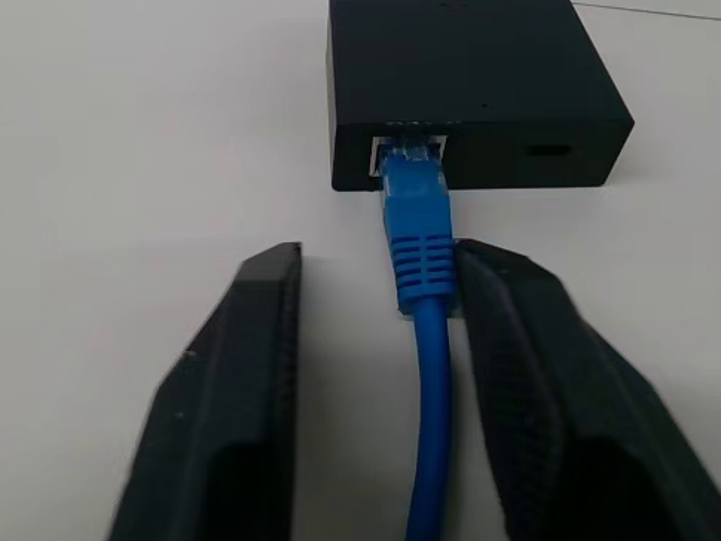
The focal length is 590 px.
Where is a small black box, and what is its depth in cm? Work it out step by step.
Pixel: (498, 75)
Edge pixels: (329, 92), (616, 89)
Size in pixels = sqrt((616 - 329)^2 + (92 - 89)^2) = 287 px
Physical size ≈ 5.8 cm
Depth = focal length * physical size / size in pixels = 590 * 5.8 / 287 = 11.9 cm
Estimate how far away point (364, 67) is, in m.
0.120
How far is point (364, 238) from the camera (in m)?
0.115
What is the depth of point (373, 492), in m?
0.085
